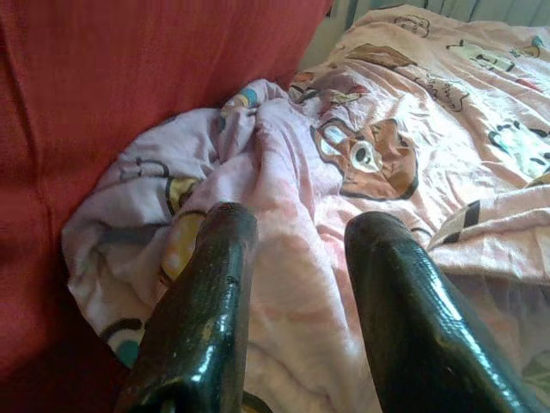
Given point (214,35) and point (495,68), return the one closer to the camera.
point (214,35)

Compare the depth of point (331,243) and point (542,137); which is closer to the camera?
point (331,243)

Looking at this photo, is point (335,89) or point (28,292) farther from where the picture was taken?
point (335,89)

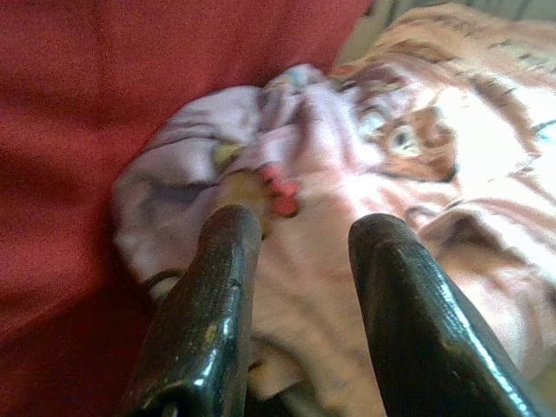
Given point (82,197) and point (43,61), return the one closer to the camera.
point (43,61)

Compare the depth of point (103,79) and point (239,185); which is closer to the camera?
point (103,79)

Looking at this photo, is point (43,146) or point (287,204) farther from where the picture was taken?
point (287,204)

